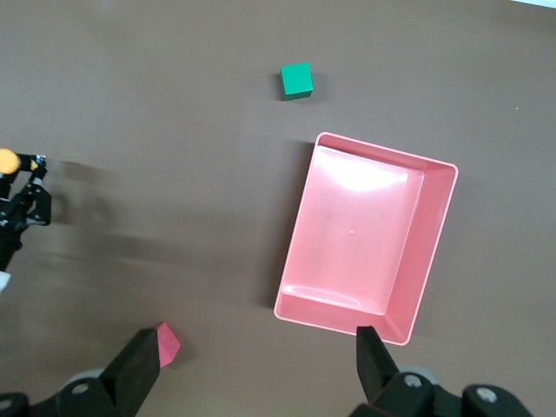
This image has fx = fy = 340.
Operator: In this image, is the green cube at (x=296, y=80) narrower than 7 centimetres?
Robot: Yes.
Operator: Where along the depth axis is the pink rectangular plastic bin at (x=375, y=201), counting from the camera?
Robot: It's about 65.1 centimetres away.
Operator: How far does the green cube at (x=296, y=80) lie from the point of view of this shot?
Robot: It's about 57.6 centimetres away.
